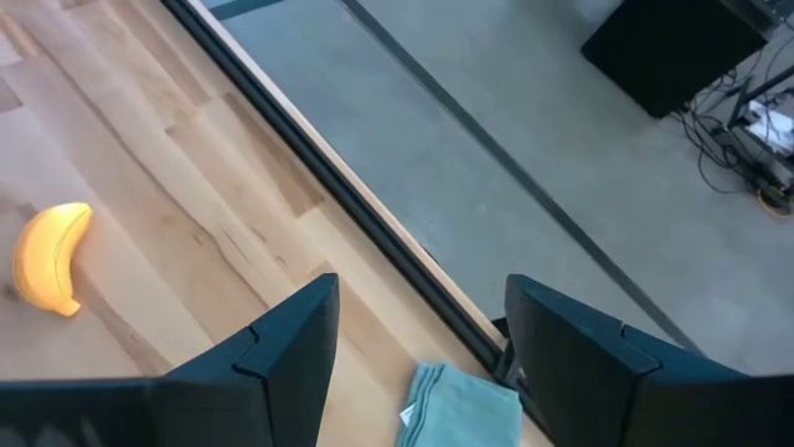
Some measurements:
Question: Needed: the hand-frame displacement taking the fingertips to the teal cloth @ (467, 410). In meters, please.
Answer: 0.059 m to the right, 0.256 m down and 0.209 m forward

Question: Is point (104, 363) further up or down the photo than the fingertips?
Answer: down

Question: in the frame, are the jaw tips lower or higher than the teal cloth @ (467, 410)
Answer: higher

